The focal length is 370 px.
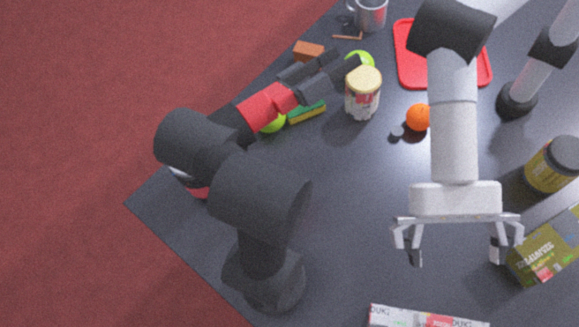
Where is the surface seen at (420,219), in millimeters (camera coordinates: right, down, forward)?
(126, 54, 351)

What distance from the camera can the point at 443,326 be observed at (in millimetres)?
603

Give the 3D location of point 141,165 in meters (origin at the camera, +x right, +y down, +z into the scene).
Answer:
(-0.703, 0.008, 1.860)

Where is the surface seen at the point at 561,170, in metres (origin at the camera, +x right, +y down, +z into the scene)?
(0.486, 0.013, 0.631)

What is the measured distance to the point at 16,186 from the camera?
74.41 inches

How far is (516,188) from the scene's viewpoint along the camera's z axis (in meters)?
0.729

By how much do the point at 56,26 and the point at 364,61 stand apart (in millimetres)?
2274

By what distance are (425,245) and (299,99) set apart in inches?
15.43

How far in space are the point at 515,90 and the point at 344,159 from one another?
39.4cm

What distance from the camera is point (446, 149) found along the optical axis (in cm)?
34.5

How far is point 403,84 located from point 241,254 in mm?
568

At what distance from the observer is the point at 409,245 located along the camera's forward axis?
354 millimetres

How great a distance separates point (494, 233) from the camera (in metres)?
0.355

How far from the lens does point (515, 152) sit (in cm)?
76.2

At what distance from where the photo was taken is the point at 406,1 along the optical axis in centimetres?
99.4

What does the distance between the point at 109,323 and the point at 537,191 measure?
62.06 inches

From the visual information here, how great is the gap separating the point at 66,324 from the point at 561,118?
183.3 centimetres

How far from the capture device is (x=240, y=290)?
0.581 metres
